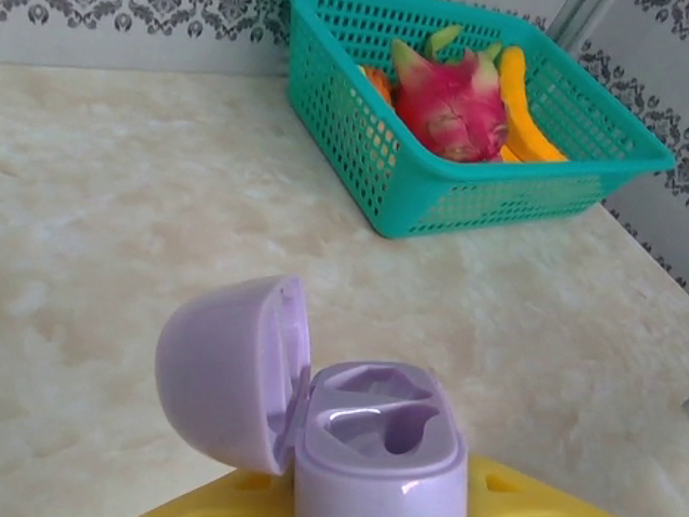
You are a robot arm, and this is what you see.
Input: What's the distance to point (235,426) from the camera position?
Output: 6.5 cm
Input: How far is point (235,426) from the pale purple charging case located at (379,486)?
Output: 1.8 cm
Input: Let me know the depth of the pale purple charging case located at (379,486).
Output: 5.9 cm
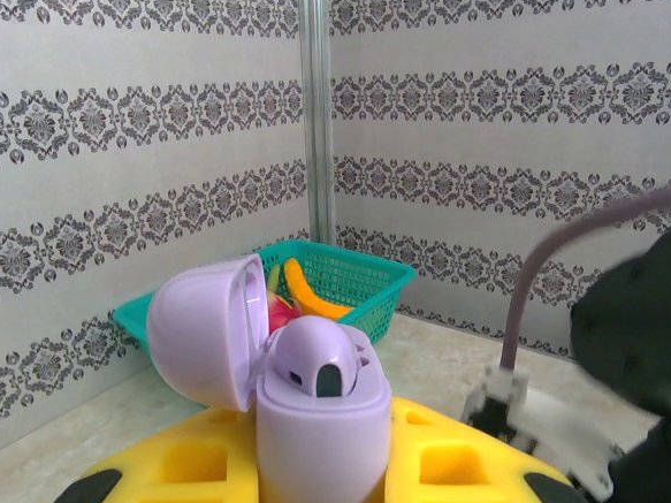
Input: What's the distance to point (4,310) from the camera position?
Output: 46.6 cm
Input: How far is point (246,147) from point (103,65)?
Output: 24.6 cm
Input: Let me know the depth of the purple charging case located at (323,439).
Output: 5.9 cm
